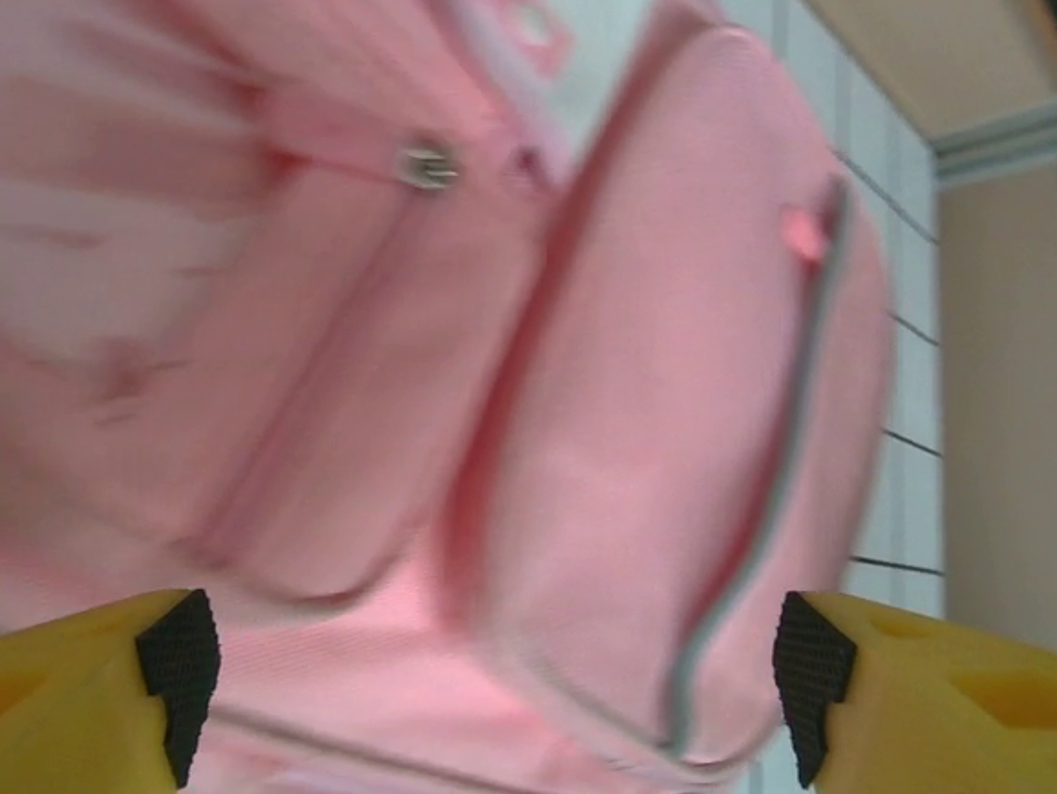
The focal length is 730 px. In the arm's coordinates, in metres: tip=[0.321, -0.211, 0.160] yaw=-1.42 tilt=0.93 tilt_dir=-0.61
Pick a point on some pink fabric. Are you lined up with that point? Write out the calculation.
Pink fabric: at (454, 439)
Spot straight below the gripper: (309, 586)
Offset right in the image ≈ 0.032 m
Offset up in the image ≈ 0.026 m
Image right, in the arm's axes = (cos(yaw), sin(yaw)) = (cos(-1.42), sin(-1.42)) = (0.150, -0.989)
Image up, in the arm's axes = (-sin(yaw), cos(yaw)) = (0.989, 0.150)
Move = offset right × image right + offset up × image up = 0.032 × (0.150, -0.989) + 0.026 × (0.989, 0.150) = (0.031, -0.028) m
Target = tip + move = (0.321, -0.211) + (0.031, -0.028) = (0.352, -0.239) m
Length of the move = √(0.031² + (-0.028)²) = 0.042 m
Lined up (within 0.02 m)? 0.042 ≥ 0.02, so no
